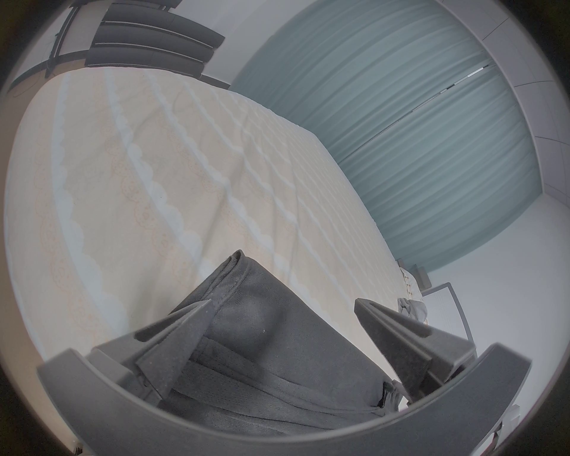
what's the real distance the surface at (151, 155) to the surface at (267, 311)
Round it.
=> I'd say 20 cm.
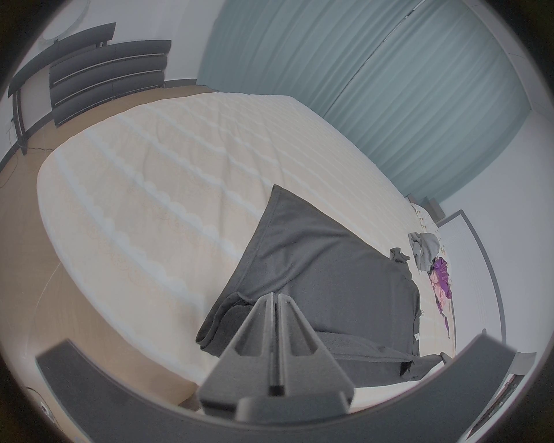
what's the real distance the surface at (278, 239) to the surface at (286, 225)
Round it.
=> I'd say 3 cm.
